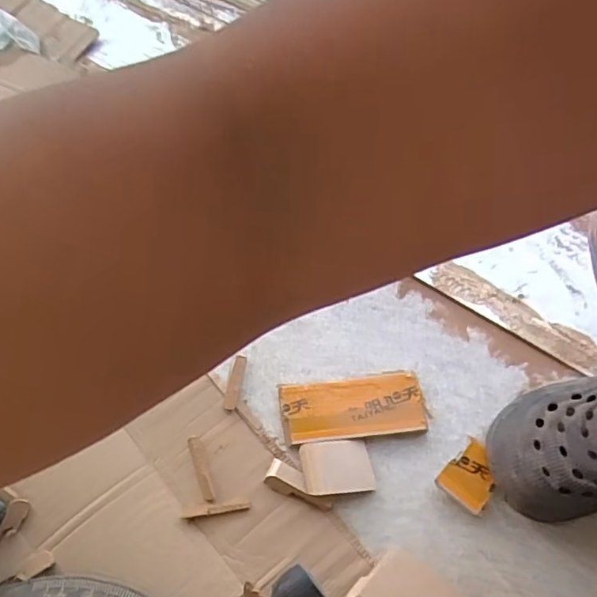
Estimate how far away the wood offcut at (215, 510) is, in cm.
55.1
